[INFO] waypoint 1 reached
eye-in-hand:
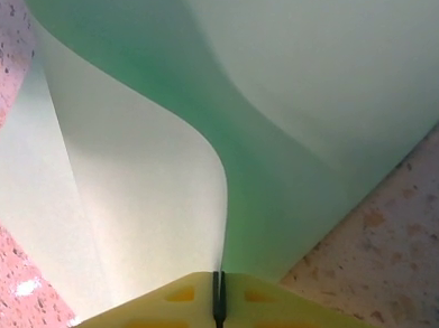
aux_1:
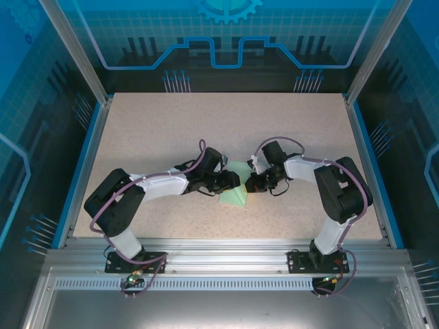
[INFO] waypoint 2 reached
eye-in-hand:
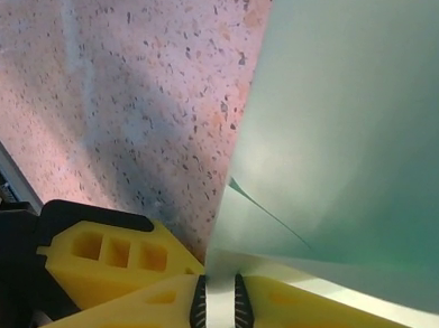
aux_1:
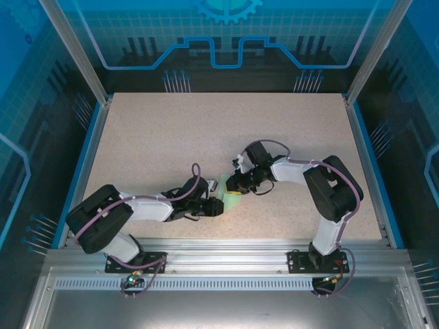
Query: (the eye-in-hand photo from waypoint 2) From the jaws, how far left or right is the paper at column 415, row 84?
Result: 36 mm to the right
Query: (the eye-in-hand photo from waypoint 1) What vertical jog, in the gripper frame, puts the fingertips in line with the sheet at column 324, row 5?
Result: 58 mm up
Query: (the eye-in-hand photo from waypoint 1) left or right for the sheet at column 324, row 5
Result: Right
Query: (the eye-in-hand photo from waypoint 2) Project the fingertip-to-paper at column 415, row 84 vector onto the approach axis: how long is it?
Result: About 9 mm
